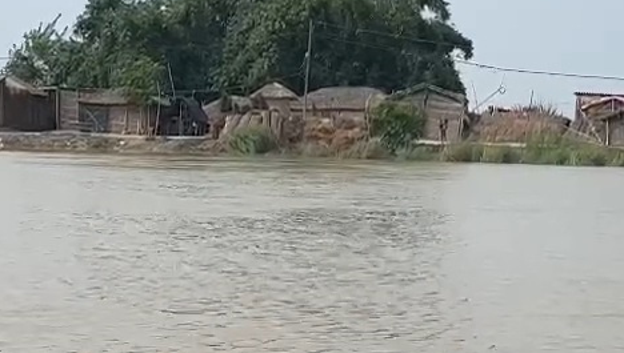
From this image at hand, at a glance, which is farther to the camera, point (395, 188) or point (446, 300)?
point (395, 188)

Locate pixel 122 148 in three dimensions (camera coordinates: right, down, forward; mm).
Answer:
(-5912, -870, 41725)

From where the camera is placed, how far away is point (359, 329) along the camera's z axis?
8.14 m

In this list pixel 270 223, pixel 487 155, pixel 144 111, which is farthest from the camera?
pixel 144 111

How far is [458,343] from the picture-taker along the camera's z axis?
777 centimetres

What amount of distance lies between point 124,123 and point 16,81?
412 cm

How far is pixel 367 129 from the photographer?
4019 centimetres

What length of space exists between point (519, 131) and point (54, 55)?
22.5 meters

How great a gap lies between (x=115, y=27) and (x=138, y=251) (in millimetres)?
40199

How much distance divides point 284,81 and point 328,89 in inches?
111

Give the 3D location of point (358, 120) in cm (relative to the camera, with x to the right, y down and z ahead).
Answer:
(145, -176, 4195)

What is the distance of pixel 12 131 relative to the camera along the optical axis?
46396mm

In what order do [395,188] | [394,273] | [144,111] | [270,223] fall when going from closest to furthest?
[394,273]
[270,223]
[395,188]
[144,111]

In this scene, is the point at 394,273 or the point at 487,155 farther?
the point at 487,155

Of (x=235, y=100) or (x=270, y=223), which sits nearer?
(x=270, y=223)

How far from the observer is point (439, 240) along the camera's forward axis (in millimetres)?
13975

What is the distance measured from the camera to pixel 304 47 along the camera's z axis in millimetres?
49261

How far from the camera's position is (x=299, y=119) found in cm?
4202

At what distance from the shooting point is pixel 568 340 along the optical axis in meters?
7.96

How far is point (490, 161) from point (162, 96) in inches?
579

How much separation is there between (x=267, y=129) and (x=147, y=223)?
25868 mm

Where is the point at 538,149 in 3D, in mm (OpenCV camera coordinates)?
(6543, -774, 38378)

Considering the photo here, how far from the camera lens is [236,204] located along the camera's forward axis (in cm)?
1854
